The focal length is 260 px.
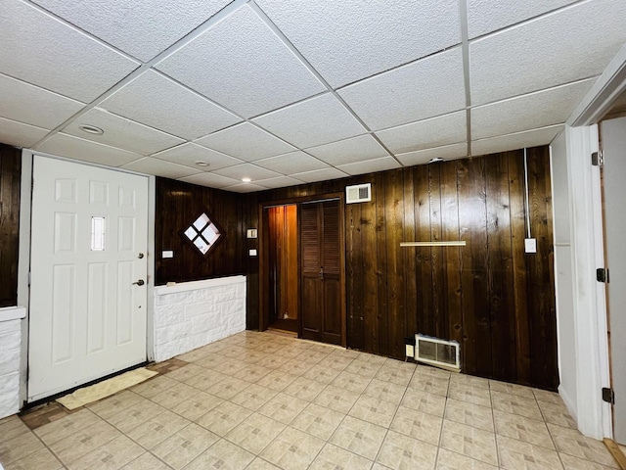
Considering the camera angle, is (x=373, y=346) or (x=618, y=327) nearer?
(x=618, y=327)

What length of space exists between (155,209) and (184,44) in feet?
9.22

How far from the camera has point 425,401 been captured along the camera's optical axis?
251cm

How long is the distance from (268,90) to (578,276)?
269 centimetres

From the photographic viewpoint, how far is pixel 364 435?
2076mm

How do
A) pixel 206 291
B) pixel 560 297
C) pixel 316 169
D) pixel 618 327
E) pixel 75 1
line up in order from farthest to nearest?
pixel 206 291
pixel 316 169
pixel 560 297
pixel 618 327
pixel 75 1

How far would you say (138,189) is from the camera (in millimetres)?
3424

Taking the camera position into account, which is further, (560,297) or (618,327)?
(560,297)

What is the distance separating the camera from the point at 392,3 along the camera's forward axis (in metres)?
1.06

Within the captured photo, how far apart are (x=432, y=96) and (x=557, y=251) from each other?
2076mm

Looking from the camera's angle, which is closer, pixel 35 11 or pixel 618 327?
pixel 35 11

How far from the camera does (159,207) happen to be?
11.9 feet

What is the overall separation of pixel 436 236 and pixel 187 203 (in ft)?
11.5

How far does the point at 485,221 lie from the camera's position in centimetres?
293

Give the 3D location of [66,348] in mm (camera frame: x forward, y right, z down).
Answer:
(2771, -2584, 1182)

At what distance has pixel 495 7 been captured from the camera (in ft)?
3.54

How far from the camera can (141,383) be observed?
2936 mm

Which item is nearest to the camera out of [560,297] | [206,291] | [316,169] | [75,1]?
[75,1]

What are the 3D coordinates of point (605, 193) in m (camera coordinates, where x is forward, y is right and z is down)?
(1.97, 2.18, -0.31)

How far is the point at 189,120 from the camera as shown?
202 centimetres

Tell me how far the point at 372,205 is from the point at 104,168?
3322mm

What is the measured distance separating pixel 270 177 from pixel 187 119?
1786 millimetres

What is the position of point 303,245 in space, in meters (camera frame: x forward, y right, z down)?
(4.38, -0.15, 0.17)
